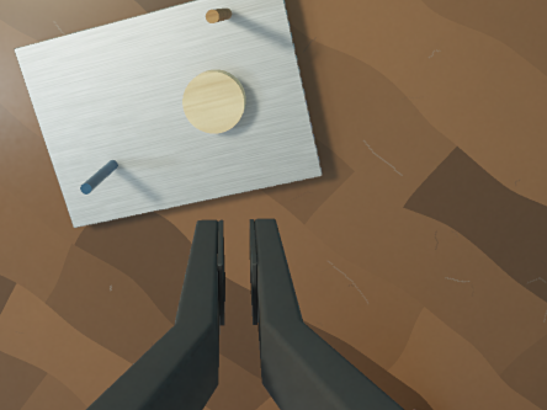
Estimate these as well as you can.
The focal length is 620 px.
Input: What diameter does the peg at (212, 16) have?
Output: 0.6 centimetres
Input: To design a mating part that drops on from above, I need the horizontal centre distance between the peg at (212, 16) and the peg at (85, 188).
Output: 10.2 centimetres
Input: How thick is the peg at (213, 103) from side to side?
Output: 3.2 centimetres
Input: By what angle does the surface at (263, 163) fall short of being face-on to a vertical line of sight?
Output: 0 deg
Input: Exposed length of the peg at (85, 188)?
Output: 4.6 centimetres
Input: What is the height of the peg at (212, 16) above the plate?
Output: 5.4 centimetres
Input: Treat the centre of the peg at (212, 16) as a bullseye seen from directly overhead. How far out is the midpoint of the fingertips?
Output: 4.7 centimetres
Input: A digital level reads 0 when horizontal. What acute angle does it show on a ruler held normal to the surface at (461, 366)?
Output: 90 deg
